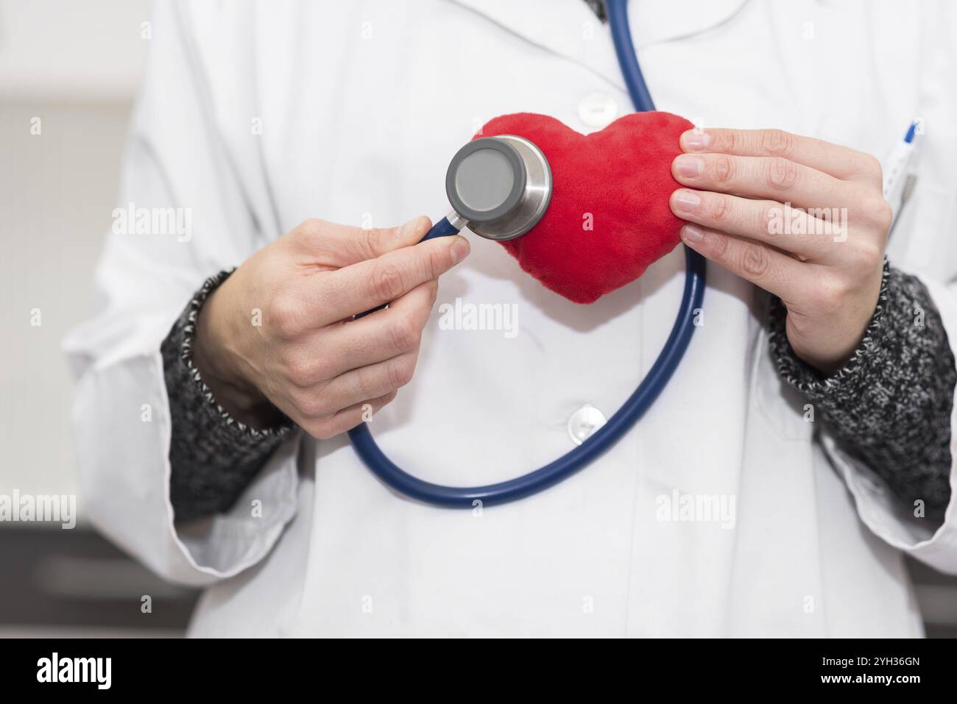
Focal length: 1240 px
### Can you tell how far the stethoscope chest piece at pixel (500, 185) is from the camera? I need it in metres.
around 0.536 m

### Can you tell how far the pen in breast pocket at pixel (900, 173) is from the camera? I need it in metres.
around 0.614 m

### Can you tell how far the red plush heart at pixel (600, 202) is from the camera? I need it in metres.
around 0.553 m

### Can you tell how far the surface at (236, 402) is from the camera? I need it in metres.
around 0.649 m

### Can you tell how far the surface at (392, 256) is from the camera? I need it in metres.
around 0.553 m

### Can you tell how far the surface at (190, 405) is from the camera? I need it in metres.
around 0.635 m

